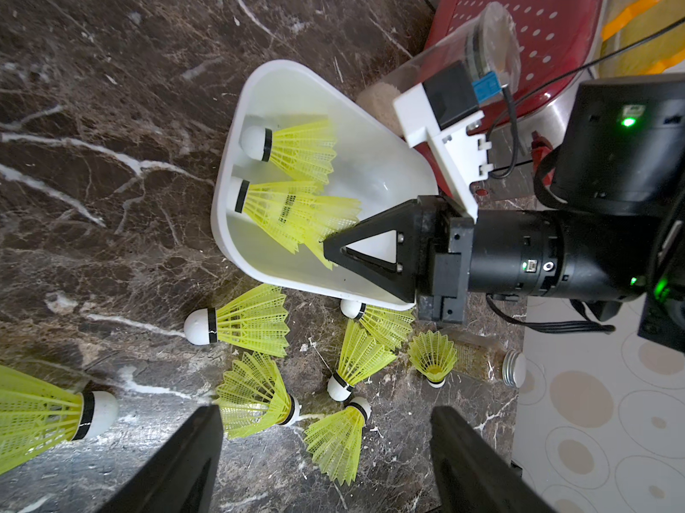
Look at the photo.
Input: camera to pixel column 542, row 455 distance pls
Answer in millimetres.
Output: 679
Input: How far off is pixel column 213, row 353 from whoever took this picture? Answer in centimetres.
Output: 24.5
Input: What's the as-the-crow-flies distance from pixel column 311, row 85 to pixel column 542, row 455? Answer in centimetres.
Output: 85.5
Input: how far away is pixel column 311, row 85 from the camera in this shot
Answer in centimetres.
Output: 23.4
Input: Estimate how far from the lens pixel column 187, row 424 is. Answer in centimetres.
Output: 7.9
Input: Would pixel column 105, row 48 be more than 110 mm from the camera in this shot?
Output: Yep
